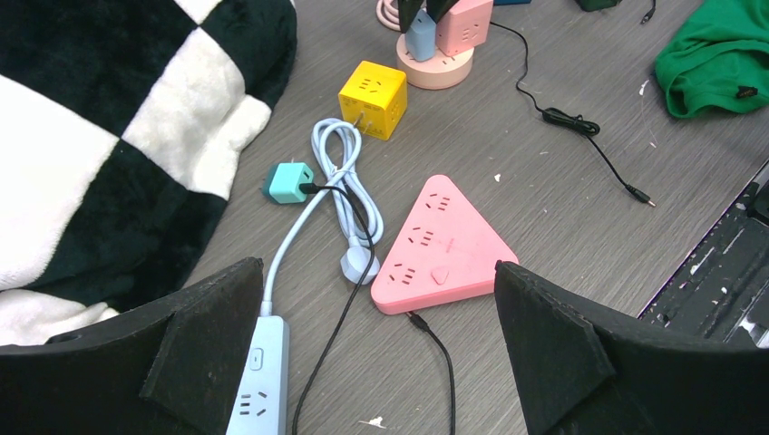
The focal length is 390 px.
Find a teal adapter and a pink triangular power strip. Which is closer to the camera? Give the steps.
Teal adapter: at (289, 176), depth: about 42.1 cm
Pink triangular power strip: at (436, 271), depth: about 35.4 cm
Depths: 35.4 < 42.1
Closer: pink triangular power strip
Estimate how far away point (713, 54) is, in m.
0.47
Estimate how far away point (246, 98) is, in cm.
47.5
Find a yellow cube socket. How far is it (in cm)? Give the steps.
Location: (372, 94)
Edge pixels: (357, 128), (390, 68)
Span in pixels = sqrt((390 - 357)^2 + (128 - 68)^2) = 68 px
Real span: about 7.8 cm
Distance = focal length * real span / span in pixels = 390 * 7.8 / 68 = 44.7 cm
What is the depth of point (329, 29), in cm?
57.8
